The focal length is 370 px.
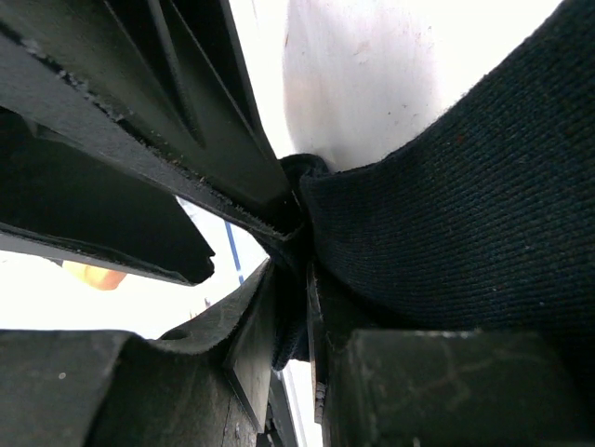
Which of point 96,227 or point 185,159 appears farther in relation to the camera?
point 96,227

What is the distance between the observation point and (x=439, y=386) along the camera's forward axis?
0.101 feet

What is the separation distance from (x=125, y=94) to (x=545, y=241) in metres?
0.077

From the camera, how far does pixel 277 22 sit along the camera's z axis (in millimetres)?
128

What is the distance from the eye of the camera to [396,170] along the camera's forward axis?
0.086 metres

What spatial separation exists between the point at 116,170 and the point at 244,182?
5.0cm

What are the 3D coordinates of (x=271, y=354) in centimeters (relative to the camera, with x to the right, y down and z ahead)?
(-1.1, 4.3, 11.8)

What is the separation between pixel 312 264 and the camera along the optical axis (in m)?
0.133

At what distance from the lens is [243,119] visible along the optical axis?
0.312 feet

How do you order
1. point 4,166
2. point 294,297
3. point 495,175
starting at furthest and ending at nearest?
1. point 294,297
2. point 4,166
3. point 495,175

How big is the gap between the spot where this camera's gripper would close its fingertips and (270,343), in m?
0.041

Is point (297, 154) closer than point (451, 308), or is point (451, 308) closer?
point (451, 308)

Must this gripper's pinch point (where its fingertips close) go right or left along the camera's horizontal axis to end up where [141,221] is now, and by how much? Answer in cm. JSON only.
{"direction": "left", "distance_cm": 4.4}

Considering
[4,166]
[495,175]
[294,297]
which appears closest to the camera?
[495,175]

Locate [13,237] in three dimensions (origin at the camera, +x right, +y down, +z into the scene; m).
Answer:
(-0.071, 0.004, 0.088)

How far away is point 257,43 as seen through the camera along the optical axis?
0.149 meters

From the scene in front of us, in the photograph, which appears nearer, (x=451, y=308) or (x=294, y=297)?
(x=451, y=308)

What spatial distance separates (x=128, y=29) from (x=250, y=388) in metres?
0.077

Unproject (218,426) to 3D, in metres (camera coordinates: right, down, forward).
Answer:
(-0.015, 0.035, 0.063)

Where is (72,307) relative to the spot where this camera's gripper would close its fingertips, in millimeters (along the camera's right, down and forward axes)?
(-623, 213, 825)

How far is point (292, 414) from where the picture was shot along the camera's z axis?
31.8cm

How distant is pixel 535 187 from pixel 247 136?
65mm

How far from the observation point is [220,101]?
0.297 feet

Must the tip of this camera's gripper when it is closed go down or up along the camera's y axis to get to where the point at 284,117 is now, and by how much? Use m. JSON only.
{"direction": "up", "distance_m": 0.060}

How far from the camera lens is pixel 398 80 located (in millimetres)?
82

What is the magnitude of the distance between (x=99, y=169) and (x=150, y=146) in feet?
0.165
